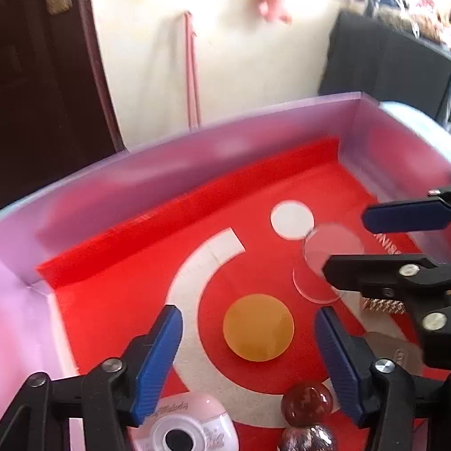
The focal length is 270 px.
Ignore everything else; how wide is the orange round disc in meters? 0.037
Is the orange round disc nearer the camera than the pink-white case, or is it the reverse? pink-white case
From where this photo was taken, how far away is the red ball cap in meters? 0.095
